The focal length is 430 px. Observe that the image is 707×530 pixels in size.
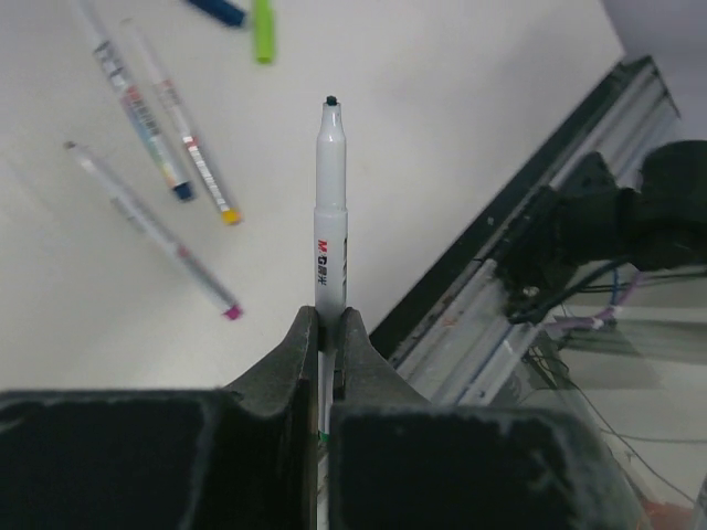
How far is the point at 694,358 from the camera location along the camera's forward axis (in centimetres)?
85.0

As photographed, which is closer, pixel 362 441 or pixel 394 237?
pixel 362 441

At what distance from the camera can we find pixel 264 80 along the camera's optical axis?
289mm

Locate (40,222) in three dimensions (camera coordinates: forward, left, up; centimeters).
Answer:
(22.3, 16.3, 2.4)

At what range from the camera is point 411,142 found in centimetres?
34.8

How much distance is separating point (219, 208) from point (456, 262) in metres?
0.203

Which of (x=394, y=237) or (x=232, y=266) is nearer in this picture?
(x=232, y=266)

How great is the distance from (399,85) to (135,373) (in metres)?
0.280

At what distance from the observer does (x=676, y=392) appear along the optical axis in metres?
0.829

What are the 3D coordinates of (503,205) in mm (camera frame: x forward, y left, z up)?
(399, -139, 57)

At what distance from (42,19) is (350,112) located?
189 mm

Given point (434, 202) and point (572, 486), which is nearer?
point (572, 486)

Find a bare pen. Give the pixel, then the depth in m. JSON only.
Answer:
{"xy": [329, 200], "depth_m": 0.119}

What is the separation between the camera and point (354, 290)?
0.313 meters

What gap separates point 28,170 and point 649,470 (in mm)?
911

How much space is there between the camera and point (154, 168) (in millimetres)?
252

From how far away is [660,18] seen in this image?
19.70 inches

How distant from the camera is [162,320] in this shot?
0.250 meters
